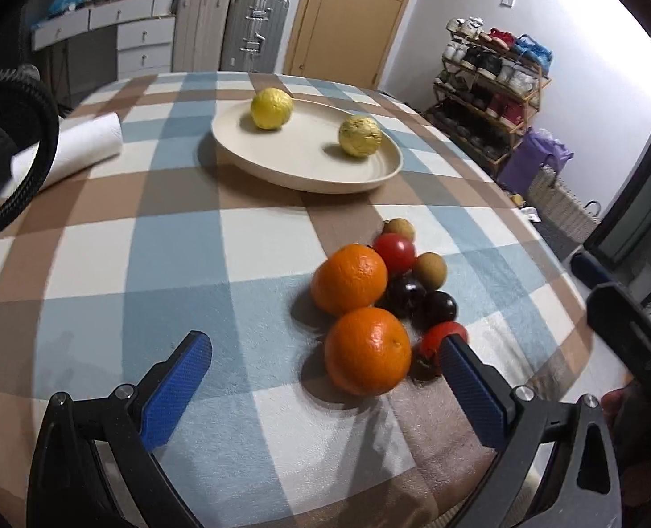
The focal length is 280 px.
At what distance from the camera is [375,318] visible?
0.150m

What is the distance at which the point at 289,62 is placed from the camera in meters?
2.138

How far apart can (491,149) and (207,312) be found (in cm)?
201.9

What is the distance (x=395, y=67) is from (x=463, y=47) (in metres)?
1.251

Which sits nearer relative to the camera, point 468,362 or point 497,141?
point 468,362

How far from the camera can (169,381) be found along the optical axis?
2.87 inches

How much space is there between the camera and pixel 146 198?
21.5 centimetres

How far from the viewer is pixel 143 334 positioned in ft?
0.472

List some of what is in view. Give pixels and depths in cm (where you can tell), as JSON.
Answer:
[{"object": "paper roll", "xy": [78, 147]}, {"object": "desk", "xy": [109, 251], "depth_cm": 17.0}]

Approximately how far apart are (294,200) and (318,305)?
126 millimetres

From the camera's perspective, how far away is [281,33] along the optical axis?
1.380 m

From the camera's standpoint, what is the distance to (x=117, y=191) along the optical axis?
8.25 inches

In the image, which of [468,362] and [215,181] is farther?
[215,181]

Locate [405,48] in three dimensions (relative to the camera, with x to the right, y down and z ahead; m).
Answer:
(0.870, -2.329, 2.193)

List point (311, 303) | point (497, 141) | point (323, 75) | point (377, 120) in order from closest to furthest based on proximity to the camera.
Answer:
point (311, 303)
point (377, 120)
point (497, 141)
point (323, 75)

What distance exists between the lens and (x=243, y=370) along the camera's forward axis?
0.496 feet

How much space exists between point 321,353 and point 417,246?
0.512 ft

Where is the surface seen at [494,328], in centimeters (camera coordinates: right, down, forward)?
(16.4, 6.4, 22.5)
